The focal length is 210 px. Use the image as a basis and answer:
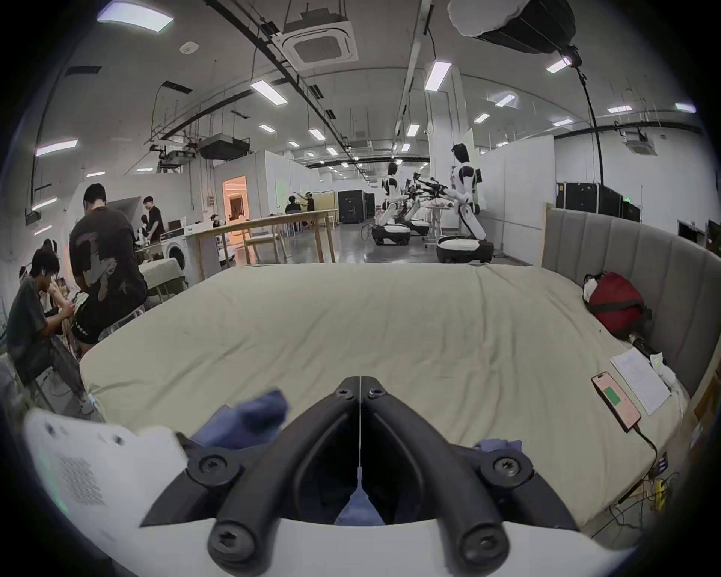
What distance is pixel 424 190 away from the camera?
8.365ft

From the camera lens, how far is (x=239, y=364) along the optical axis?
407 mm

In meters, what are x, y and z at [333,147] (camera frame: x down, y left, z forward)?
(-5.545, 1.069, 7.103)

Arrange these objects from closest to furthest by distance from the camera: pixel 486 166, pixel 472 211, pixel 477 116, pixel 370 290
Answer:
pixel 370 290, pixel 472 211, pixel 486 166, pixel 477 116

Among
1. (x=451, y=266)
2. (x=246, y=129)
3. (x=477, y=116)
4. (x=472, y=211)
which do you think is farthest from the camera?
(x=246, y=129)

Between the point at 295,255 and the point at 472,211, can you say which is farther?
the point at 295,255

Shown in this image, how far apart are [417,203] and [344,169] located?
4.409 metres

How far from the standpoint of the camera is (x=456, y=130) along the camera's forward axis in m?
4.350

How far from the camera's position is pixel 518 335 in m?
0.437

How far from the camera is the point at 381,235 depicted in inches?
147.25

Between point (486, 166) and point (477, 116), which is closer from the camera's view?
point (486, 166)

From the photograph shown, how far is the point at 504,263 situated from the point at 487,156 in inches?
74.74

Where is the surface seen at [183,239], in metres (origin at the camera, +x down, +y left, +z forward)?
(-0.601, 2.127, 1.940)

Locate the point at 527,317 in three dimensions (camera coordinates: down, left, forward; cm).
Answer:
(8.5, -49.7, 50.4)

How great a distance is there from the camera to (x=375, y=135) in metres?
7.248

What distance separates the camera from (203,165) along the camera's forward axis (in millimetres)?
5309

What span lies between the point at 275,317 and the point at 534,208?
304.6 centimetres

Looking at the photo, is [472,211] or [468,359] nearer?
[468,359]

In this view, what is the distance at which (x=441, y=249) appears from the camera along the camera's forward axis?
96.64 inches

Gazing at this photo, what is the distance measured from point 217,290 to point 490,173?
12.836 ft

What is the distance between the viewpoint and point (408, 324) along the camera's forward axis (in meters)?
0.539

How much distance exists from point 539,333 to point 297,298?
77.0cm

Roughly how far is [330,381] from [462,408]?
0.777ft
